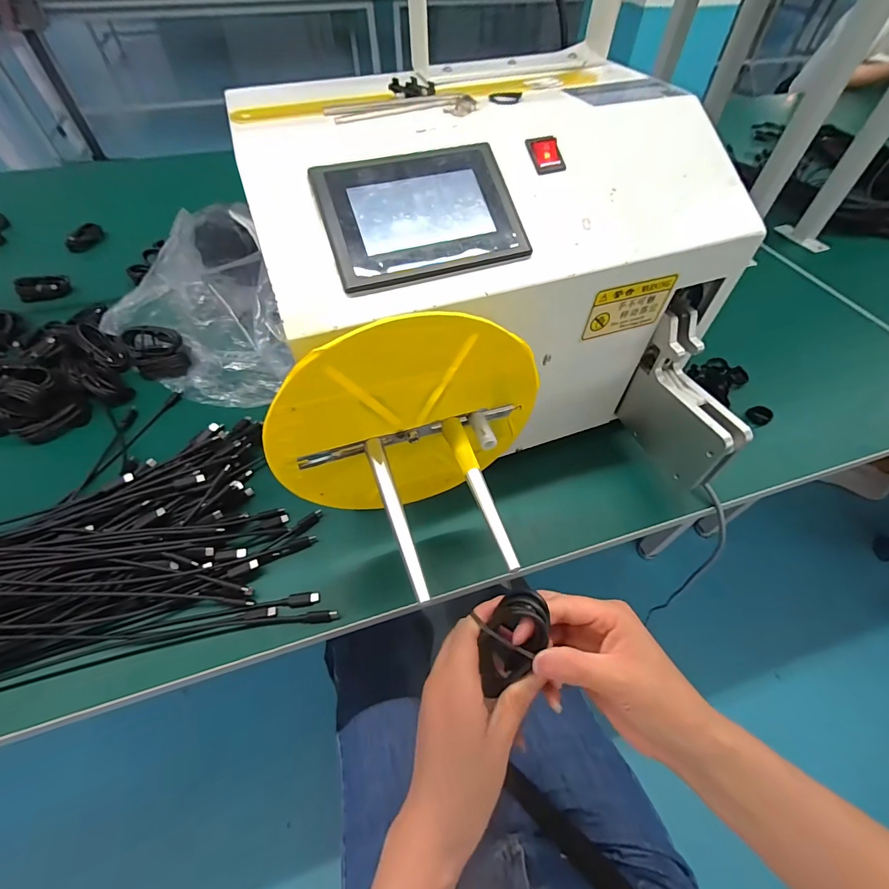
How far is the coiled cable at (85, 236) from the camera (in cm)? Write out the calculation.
Opposite edges: (67, 249), (101, 227)
Physical size ≈ 7.7 cm
Size in pixels = √((101 − 67)² + (249 − 227)²) = 40 px
Focal length ≈ 410 px
Depth = focal length × physical size / size in pixels = 410 × 7.7 / 40 = 78.9 cm
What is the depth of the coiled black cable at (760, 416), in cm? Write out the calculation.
Opposite edges: (743, 415), (773, 415)
Physical size ≈ 3.9 cm
Size in pixels = 773 − 743 = 30 px
Depth = focal length × physical size / size in pixels = 410 × 3.9 / 30 = 53.3 cm
